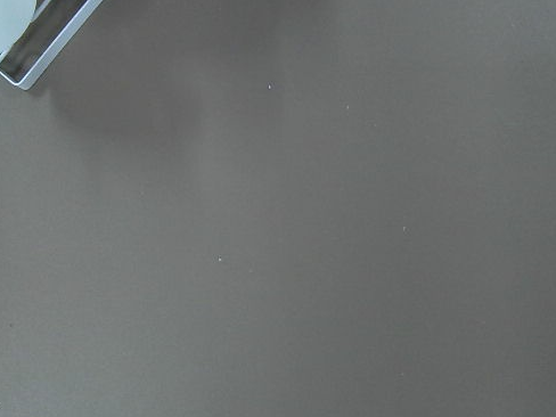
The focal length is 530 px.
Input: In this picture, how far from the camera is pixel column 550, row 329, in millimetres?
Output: 388 mm.
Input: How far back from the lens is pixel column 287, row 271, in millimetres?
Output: 391 mm.
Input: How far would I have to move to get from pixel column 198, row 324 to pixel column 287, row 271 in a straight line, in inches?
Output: 3.0 in.
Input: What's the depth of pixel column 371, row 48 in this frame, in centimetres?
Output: 39.4 cm.
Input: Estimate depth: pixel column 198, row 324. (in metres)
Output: 0.391 m.
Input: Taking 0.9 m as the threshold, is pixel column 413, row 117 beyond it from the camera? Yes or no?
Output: No.
